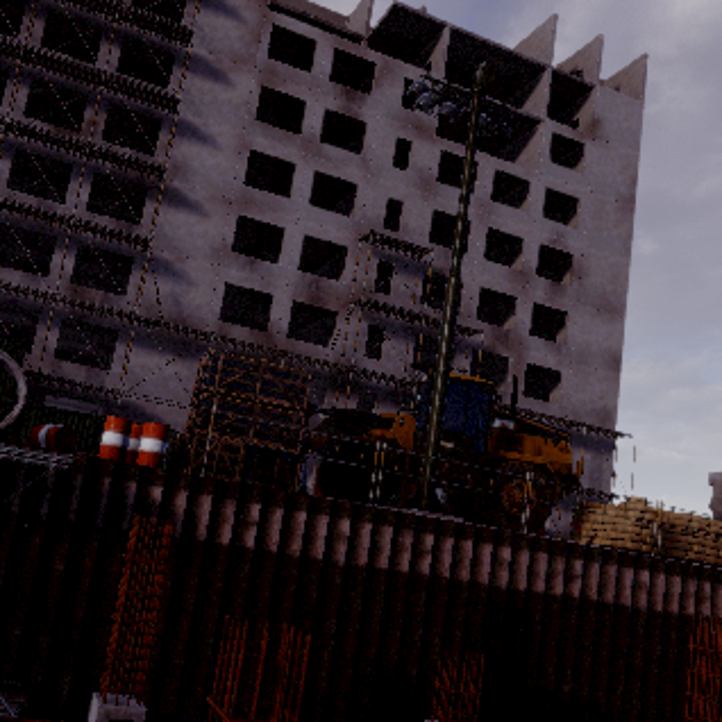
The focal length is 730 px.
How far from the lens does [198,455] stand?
578 inches

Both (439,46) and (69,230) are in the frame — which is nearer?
(69,230)

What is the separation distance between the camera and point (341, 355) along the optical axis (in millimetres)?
42091

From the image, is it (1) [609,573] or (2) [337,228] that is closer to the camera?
(1) [609,573]

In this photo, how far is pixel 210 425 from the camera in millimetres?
14900

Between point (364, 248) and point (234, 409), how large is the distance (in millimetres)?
29651

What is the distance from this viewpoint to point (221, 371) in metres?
15.2

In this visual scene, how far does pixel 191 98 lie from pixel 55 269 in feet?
41.0

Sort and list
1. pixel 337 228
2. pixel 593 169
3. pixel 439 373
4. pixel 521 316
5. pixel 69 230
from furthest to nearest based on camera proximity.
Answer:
pixel 593 169, pixel 521 316, pixel 337 228, pixel 69 230, pixel 439 373

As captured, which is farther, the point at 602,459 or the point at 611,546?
the point at 602,459

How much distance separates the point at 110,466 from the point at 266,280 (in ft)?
93.3

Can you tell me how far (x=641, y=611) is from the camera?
59.1 feet

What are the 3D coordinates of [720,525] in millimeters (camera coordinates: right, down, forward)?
(9816, 4614, 21282)

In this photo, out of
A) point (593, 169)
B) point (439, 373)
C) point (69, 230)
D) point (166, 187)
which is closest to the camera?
point (439, 373)

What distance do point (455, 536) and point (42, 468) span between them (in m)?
8.83

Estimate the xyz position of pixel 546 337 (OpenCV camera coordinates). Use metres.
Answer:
(12.43, -1.52, 52.12)

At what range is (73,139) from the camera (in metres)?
35.4

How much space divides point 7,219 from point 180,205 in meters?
8.96

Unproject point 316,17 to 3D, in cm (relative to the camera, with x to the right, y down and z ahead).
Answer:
(-320, -2282, 4971)

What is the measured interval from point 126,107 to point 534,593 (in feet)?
109

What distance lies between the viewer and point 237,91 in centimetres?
4172

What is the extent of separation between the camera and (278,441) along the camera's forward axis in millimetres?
15616

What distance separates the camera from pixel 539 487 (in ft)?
64.8
